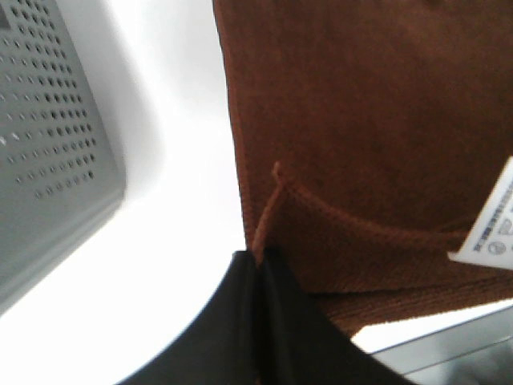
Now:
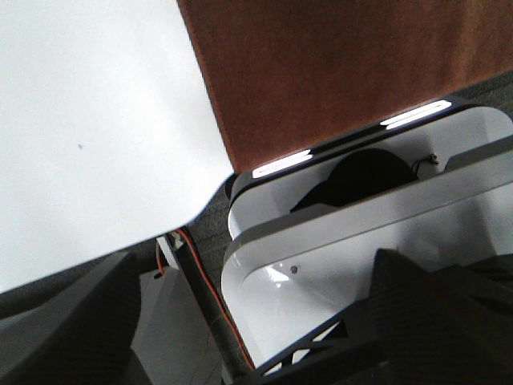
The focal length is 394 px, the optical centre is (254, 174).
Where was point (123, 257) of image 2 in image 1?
on the gripper
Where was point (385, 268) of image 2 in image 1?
on the gripper
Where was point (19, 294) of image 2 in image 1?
out of view
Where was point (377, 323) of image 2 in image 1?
on the gripper
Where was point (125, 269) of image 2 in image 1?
on the gripper
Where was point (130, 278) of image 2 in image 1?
on the gripper
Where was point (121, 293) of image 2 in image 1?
on the gripper
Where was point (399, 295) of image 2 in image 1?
on the gripper
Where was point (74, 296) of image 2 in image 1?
on the gripper
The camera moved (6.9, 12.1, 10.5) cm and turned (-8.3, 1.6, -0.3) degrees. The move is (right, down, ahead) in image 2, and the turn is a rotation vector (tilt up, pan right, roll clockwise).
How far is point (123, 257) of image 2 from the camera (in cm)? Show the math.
In image 1: it moves with the camera, so can't triangulate
Estimated depth ≈ 10.9 cm
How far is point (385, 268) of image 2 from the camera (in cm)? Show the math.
In image 1: it moves with the camera, so can't triangulate
Estimated depth ≈ 11.0 cm
